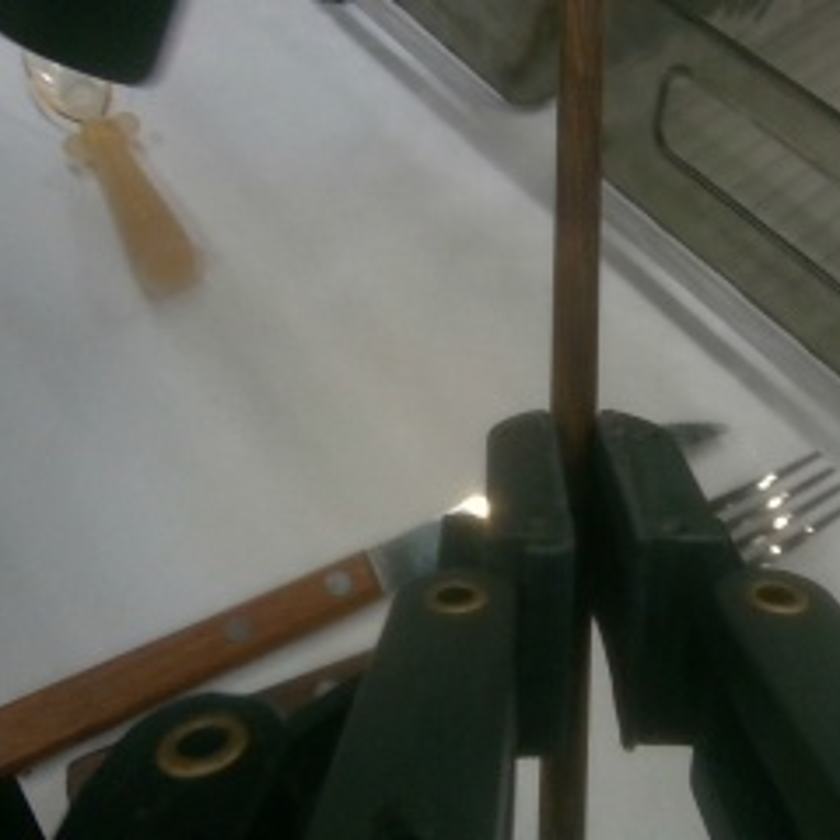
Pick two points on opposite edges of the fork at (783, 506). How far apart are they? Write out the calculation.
Real span ≈ 2.0 cm
Opposite edges: (767, 474), (800, 540)
Span in the image = sqrt((800 - 767)^2 + (540 - 474)^2) = 74 px
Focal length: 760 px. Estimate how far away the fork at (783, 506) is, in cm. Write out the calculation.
Distance = focal length * real span / span in the image = 760 * 2.0 / 74 = 20.5 cm
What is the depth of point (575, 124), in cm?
8.8
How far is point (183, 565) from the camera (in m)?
0.207
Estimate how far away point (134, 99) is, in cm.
29.1
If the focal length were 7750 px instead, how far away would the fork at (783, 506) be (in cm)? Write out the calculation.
Distance = focal length * real span / span in the image = 7750 * 2.0 / 74 = 209.5 cm
